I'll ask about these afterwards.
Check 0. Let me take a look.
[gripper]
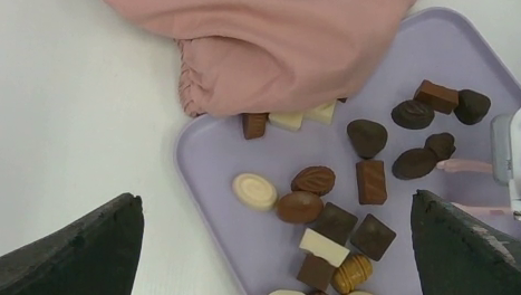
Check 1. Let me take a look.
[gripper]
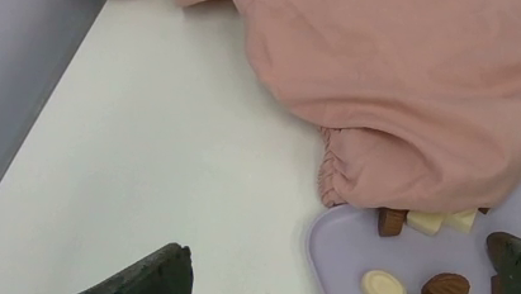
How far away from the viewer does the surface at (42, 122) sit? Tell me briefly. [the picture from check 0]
Depth: 40.2cm.

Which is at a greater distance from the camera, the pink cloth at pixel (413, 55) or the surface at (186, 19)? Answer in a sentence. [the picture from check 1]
It would be the surface at (186, 19).

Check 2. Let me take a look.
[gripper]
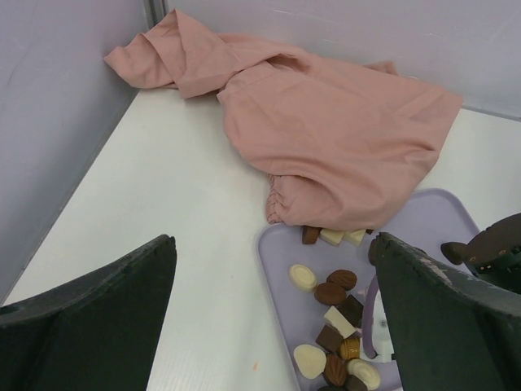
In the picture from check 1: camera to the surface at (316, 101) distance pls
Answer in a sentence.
It's about 44.4cm away.

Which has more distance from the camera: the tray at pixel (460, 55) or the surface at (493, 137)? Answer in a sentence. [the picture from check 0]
The tray at pixel (460, 55) is further.

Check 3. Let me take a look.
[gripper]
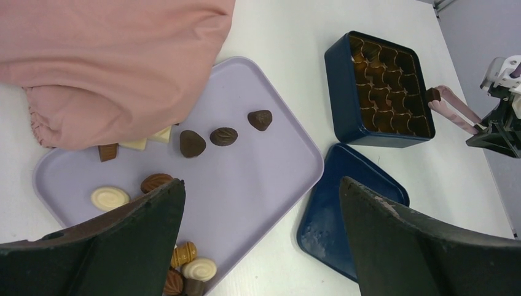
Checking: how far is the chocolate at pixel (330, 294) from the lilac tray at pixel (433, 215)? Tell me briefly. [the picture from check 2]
Around 20.6cm.

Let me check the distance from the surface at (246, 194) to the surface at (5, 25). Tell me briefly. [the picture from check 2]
Looks like 31.5cm.

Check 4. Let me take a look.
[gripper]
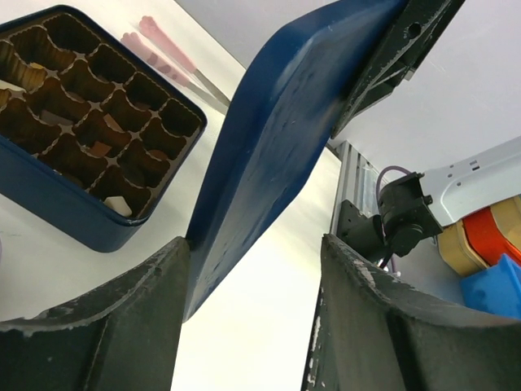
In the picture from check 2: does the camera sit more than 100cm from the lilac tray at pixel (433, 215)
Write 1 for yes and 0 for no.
0

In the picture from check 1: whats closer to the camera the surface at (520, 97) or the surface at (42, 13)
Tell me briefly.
Looks like the surface at (520, 97).

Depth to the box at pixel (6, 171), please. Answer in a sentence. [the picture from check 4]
That's 25.3cm.

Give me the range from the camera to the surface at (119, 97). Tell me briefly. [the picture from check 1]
Estimated at 52.0cm.

